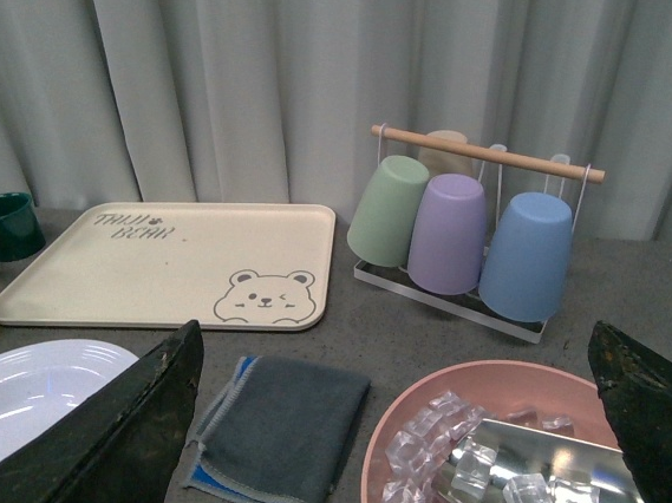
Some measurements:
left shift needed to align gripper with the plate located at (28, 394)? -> yep
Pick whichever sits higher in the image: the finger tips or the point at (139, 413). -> The finger tips are higher in the image.
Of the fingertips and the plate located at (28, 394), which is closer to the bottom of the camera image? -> The plate located at (28, 394) is closer to the bottom edge than the fingertips.
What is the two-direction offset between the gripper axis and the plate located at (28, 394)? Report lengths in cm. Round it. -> Shift 29 cm to the left and 27 cm down.
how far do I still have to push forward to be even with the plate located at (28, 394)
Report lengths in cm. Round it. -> About 21 cm along the axis.
